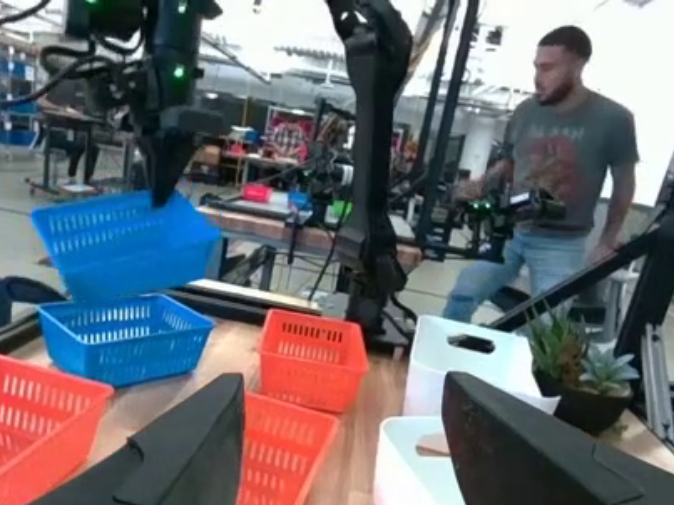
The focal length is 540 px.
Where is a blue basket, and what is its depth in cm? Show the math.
Position in the image: (126, 341)
Edges: (47, 348), (208, 334)
Size in the image = √((208 - 47)² + (348 - 334)²) = 162 px
Real size ≈ 15.9 cm
Depth = focal length · real size / size in the image = 540 · 15.9 / 162 = 53.0 cm
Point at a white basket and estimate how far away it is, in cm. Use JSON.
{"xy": [502, 368], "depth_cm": 62.4}
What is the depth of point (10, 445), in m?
0.417
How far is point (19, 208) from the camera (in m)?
4.622
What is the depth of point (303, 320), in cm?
66.0
